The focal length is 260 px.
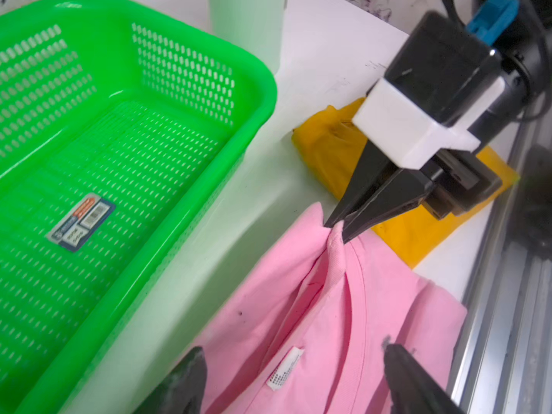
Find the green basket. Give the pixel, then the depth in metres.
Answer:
(173, 74), 0.327 metres

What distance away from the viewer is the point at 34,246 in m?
0.26

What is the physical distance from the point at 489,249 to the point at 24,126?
545 mm

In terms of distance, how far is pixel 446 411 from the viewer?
0.196 feet

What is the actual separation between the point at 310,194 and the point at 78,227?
0.24 metres

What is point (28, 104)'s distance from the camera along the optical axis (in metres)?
0.29

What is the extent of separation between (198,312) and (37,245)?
0.534ft

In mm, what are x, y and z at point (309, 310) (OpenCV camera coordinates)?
(29, 81, 214)

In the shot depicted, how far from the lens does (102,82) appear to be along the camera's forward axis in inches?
13.56

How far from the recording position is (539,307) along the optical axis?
0.889 ft

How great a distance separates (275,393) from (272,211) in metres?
0.17

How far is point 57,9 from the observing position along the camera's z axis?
29.0 cm

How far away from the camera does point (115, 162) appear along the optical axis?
315 mm

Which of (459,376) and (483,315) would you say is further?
(483,315)

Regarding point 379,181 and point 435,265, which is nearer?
point 379,181

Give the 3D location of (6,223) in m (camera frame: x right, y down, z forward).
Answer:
(-0.256, 0.015, 0.272)

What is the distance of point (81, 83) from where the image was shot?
32.8cm

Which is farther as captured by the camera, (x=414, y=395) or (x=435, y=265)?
(x=435, y=265)
